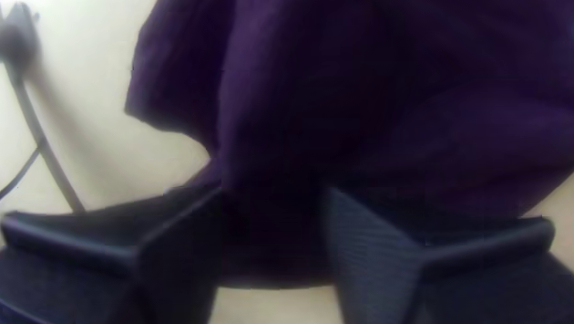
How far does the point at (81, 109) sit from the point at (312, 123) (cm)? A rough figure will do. 15 cm.
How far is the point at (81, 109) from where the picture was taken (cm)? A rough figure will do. 16 cm.
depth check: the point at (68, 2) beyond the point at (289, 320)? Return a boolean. False
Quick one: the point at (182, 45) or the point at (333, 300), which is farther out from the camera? The point at (333, 300).
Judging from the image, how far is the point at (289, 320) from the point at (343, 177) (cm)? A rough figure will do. 13 cm.
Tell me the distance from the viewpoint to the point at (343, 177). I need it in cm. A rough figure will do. 11 cm.
